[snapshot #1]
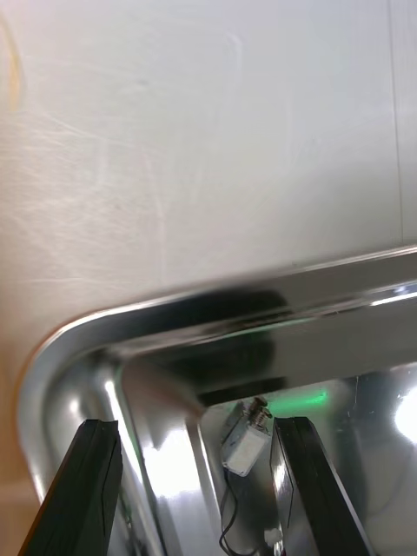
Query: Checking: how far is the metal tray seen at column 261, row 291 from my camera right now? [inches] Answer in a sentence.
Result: It's 5.3 inches away.
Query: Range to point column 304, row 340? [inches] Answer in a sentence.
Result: Its depth is about 5.6 inches.
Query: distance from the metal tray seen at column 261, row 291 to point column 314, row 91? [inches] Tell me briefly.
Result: approx 3.0 inches
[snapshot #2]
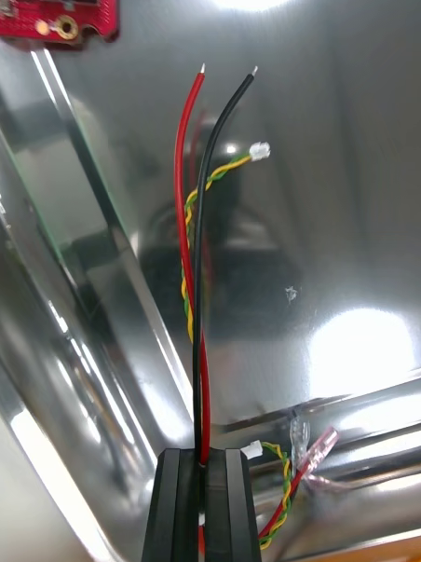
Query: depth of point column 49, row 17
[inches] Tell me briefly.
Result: Depth: 4.1 inches.
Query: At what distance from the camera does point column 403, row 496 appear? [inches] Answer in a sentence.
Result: It's about 5.8 inches away.
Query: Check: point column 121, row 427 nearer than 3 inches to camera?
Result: no
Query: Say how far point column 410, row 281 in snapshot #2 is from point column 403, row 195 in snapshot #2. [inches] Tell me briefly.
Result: Looks like 1.3 inches.
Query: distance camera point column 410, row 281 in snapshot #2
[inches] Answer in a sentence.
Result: That's 5.4 inches.
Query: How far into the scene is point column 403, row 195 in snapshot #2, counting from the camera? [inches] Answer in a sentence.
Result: It's 5.0 inches away.
